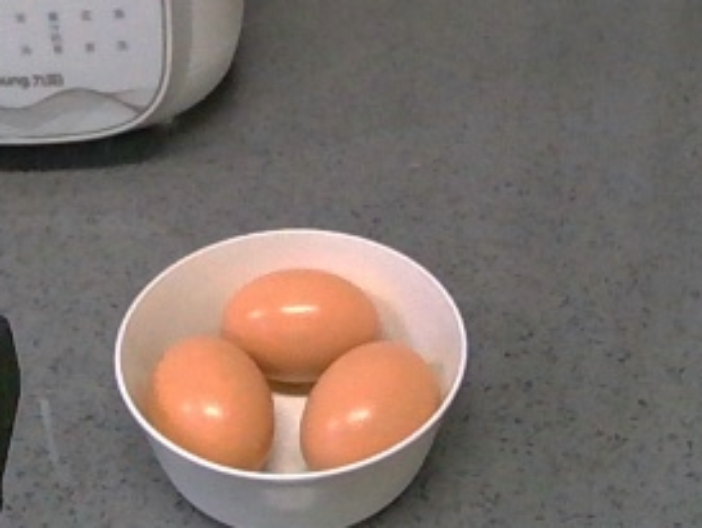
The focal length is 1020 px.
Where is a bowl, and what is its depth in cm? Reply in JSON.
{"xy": [275, 501], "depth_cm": 31.5}
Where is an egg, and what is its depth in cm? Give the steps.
Location: (372, 396)
Edge pixels: (301, 433), (429, 369)
Apparent size = sqrt((429 - 301)^2 + (433 - 369)^2) = 143 px
Real size: about 4.7 cm
Distance = focal length * real size / apparent size = 1020 * 4.7 / 143 = 33.5 cm
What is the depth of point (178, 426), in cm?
33.2
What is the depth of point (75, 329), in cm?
42.2
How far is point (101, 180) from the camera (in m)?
0.517
